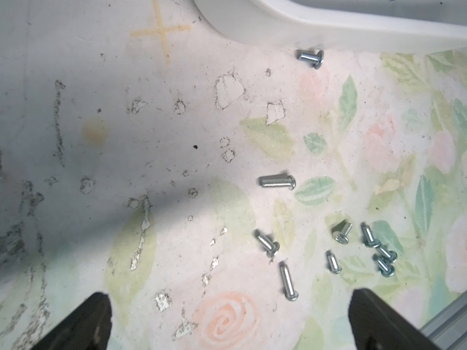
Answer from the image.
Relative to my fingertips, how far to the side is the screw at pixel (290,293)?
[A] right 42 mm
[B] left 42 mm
[A]
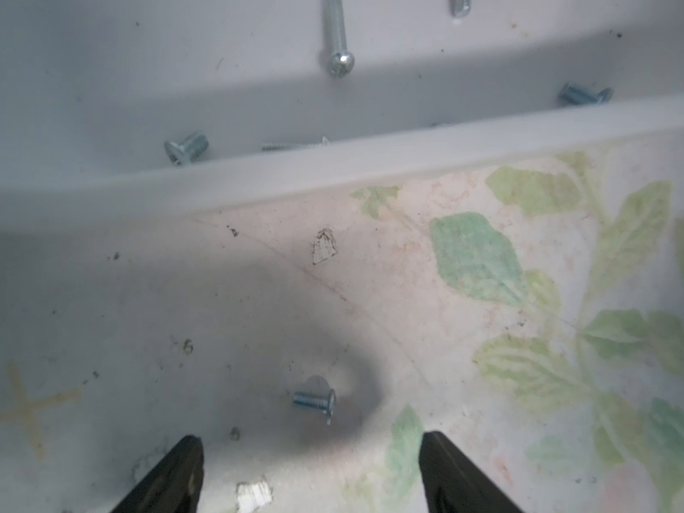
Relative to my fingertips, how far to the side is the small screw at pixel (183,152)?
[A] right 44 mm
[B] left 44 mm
[B]
